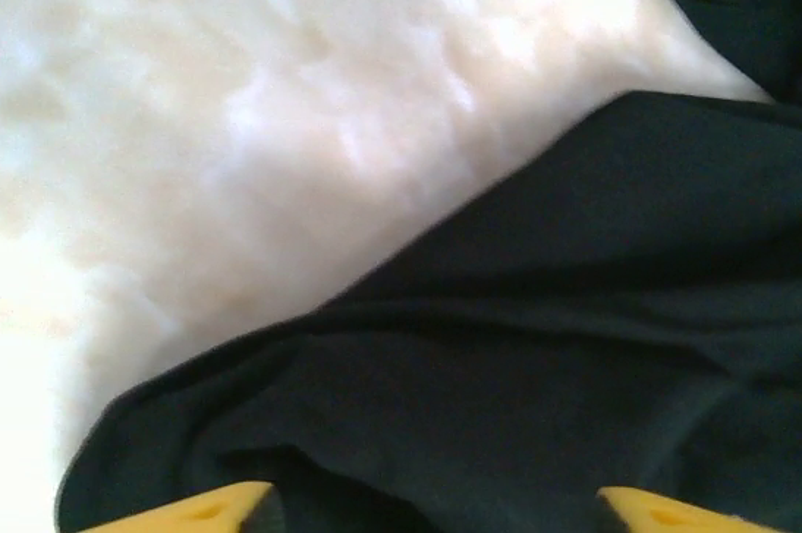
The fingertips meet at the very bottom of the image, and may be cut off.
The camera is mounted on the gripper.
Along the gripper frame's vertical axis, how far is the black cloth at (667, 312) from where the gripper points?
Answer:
27 mm down.
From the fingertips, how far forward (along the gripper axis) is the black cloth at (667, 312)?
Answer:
127 mm.
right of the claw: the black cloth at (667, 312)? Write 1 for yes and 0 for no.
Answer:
1
